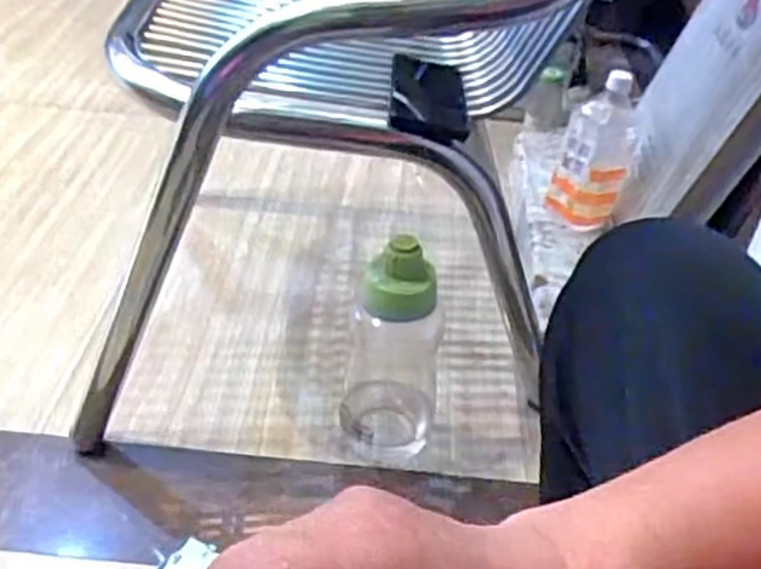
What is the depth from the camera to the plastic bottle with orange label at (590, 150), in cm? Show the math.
Edge pixels: (623, 69), (573, 228)
Actual span across the view ≈ 23.3 cm
Span in pixels = √((623 - 573)² + (228 - 69)²) = 167 px
Focal length ≈ 820 px
Distance from the camera = focal length · actual span / span in pixels = 820 · 23.3 / 167 = 114.4 cm
